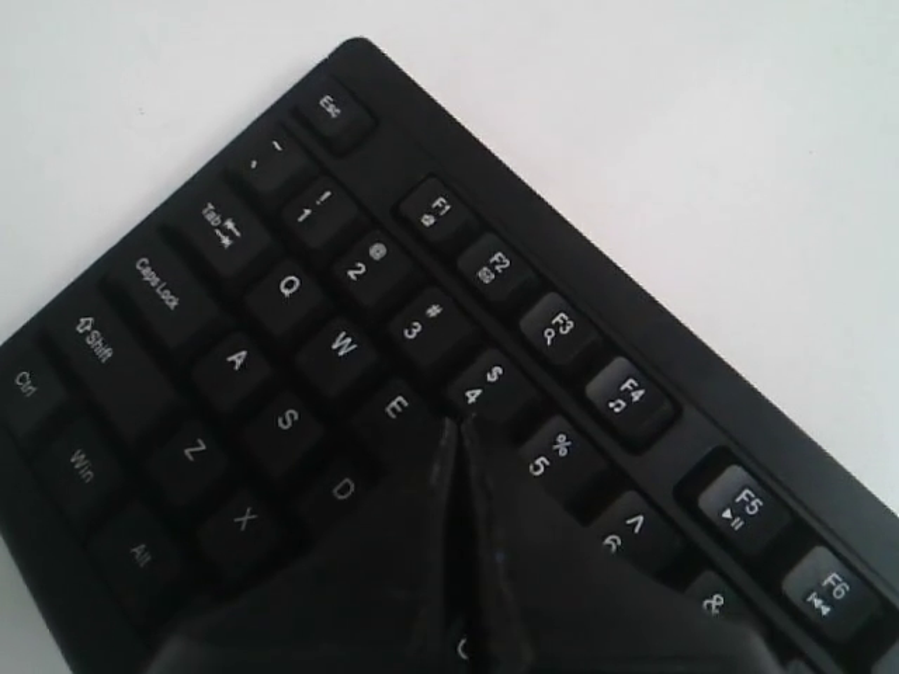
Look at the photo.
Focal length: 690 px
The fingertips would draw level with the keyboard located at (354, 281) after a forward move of 0.05 metres.
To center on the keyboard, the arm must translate left.
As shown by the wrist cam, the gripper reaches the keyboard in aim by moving up.
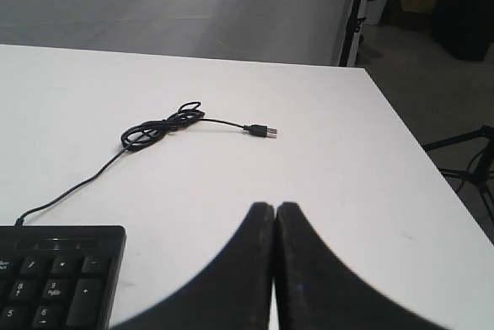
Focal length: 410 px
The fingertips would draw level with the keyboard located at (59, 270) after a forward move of 0.14 metres.
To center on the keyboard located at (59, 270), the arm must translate left.
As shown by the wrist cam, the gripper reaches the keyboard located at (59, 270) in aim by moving down.
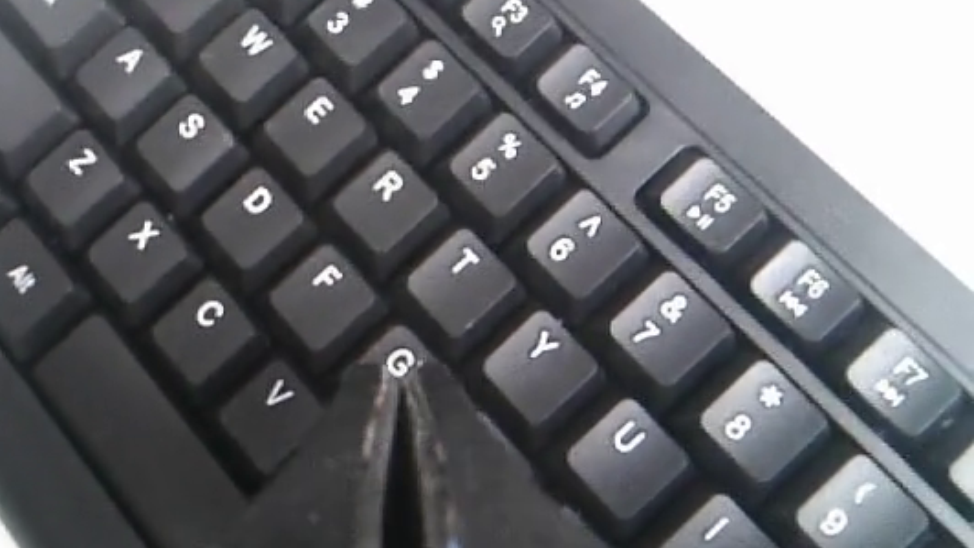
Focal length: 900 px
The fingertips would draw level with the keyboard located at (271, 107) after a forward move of 0.06 metres.
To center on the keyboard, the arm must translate left.
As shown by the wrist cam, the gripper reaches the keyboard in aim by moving up.
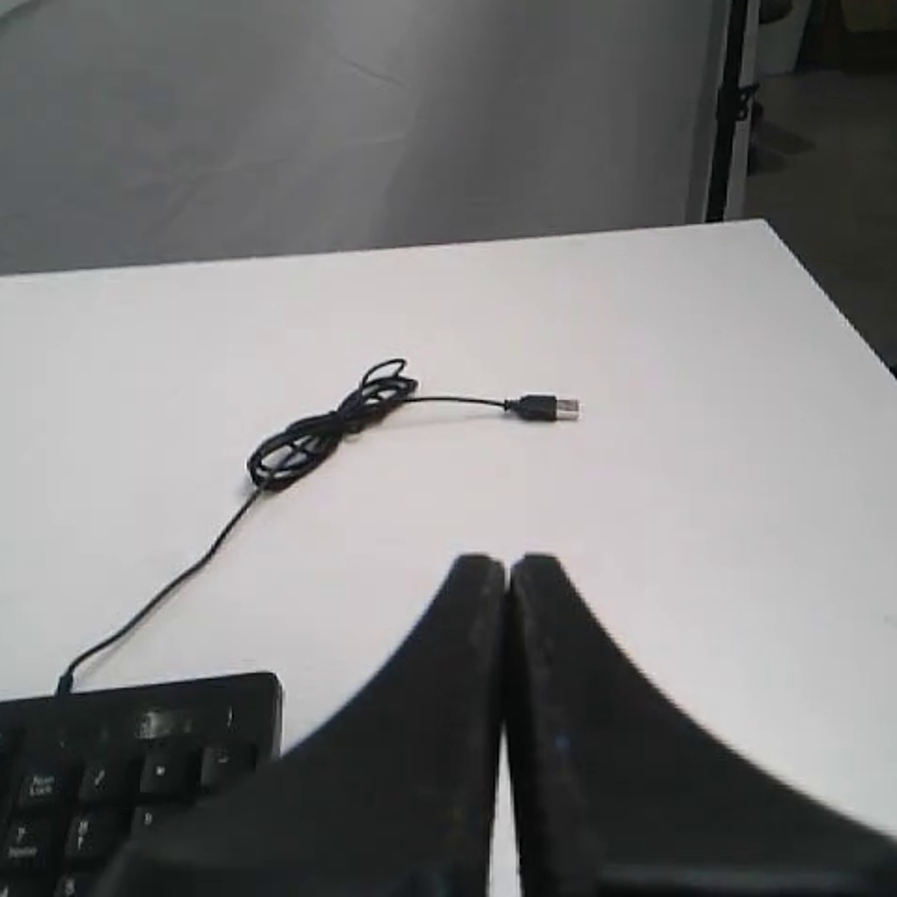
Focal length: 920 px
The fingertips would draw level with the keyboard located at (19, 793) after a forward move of 0.14 metres.
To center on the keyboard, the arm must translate left.
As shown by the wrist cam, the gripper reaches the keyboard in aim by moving down.
